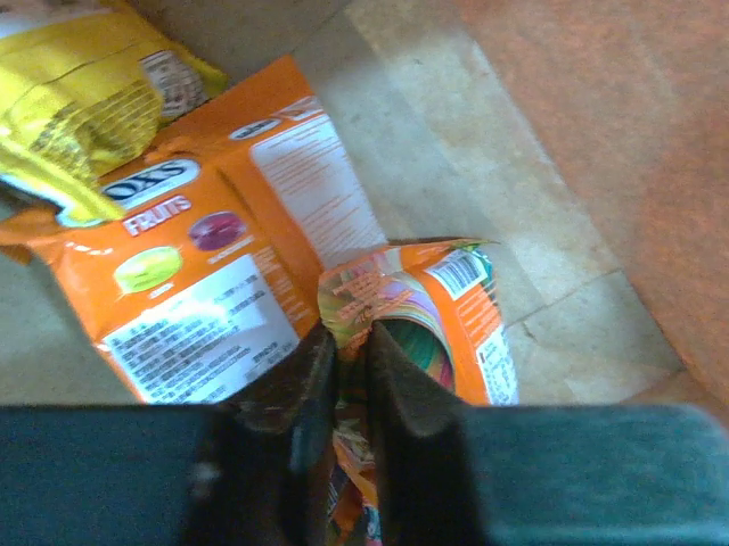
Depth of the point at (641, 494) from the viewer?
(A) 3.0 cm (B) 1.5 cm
A
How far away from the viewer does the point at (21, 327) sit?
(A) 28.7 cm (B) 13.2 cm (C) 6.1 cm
B
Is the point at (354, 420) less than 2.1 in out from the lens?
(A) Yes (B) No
B
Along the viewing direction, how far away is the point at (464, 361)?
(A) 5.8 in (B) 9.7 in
A
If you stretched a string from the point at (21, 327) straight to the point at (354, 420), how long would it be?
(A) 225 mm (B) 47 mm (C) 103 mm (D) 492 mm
C
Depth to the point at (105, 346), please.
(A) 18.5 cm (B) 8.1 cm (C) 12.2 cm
C
